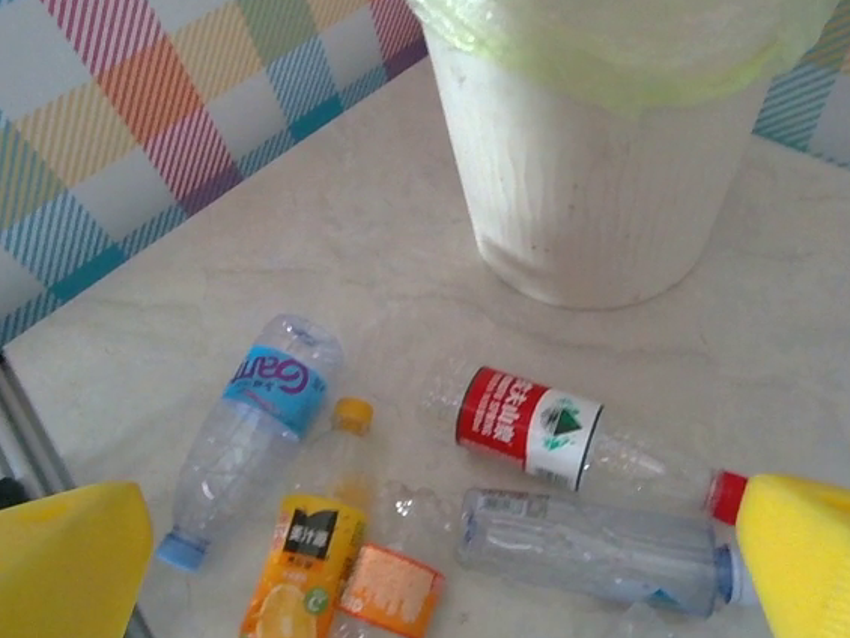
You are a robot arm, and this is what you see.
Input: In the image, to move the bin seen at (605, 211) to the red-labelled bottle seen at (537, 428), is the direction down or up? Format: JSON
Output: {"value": "down"}
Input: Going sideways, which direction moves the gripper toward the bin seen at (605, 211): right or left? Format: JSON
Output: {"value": "right"}
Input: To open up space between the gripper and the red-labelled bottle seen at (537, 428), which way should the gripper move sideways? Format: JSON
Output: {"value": "left"}
